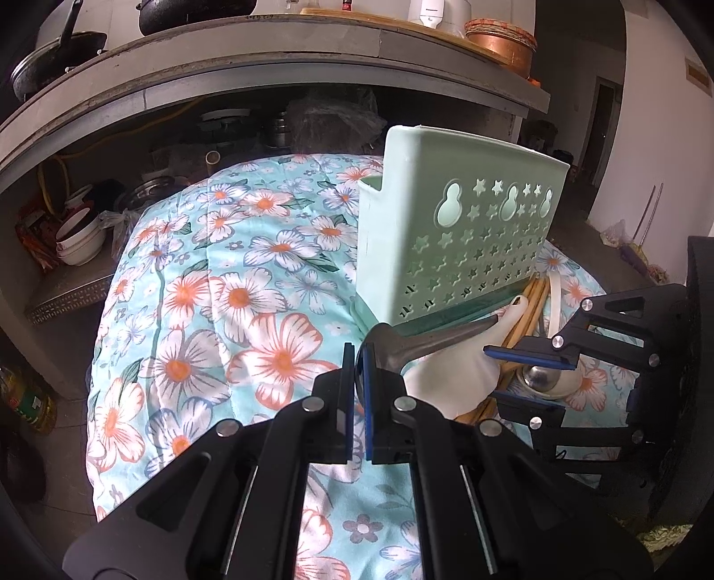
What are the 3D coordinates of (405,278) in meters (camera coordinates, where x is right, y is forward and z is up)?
(0.028, 0.161, 0.003)

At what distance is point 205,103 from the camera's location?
0.56m

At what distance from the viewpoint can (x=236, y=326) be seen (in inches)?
7.11

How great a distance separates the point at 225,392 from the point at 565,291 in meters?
0.36

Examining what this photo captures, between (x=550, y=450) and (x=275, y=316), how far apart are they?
0.645 ft

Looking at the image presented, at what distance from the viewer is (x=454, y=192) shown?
0.454 ft

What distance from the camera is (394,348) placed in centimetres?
15.0

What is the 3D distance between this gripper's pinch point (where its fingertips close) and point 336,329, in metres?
0.07

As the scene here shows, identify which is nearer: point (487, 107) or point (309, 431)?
point (309, 431)

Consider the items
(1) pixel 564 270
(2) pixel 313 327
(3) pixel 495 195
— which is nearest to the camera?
(3) pixel 495 195

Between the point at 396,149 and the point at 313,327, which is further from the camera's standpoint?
the point at 313,327

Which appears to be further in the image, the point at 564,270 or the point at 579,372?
the point at 564,270

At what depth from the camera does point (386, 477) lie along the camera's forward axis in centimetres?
12.1

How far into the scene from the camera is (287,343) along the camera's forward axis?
0.18 meters

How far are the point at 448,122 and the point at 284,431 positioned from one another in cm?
87.6

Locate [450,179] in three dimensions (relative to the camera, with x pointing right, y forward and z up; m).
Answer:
(0.049, 0.132, 0.055)

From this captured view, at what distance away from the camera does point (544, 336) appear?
0.21 meters

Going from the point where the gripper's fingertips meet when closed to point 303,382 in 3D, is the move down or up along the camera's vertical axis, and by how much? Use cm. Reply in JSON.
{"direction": "down", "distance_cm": 2.7}

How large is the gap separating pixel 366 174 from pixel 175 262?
29.1cm

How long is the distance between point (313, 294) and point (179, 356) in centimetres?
11.5

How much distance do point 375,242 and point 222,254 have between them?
0.16 m

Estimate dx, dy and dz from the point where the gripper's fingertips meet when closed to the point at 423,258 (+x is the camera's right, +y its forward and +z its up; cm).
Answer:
(3.8, 2.8, 5.0)

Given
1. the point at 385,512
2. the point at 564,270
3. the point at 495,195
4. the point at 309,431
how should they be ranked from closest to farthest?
1. the point at 309,431
2. the point at 385,512
3. the point at 495,195
4. the point at 564,270

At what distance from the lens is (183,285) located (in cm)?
20.4

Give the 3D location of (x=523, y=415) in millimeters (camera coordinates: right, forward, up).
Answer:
(92, 120, -73)

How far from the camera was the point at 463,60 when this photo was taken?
15.12 inches

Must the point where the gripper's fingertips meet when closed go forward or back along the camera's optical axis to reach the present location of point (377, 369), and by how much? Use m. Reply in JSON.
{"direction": "back", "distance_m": 0.032}
